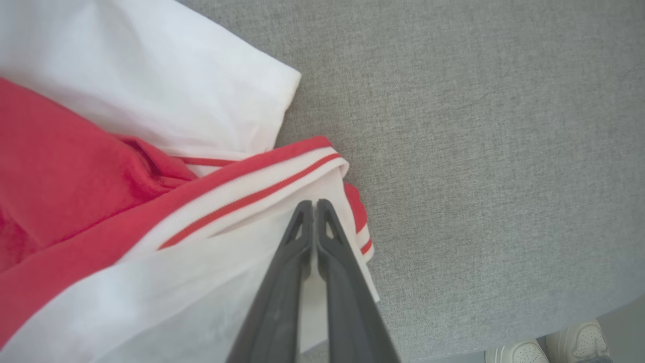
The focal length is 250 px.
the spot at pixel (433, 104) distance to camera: 13.1 cm.
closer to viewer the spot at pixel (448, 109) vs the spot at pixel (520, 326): The spot at pixel (448, 109).
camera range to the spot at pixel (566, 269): 15.1 cm.
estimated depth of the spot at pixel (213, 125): 12.8 cm.
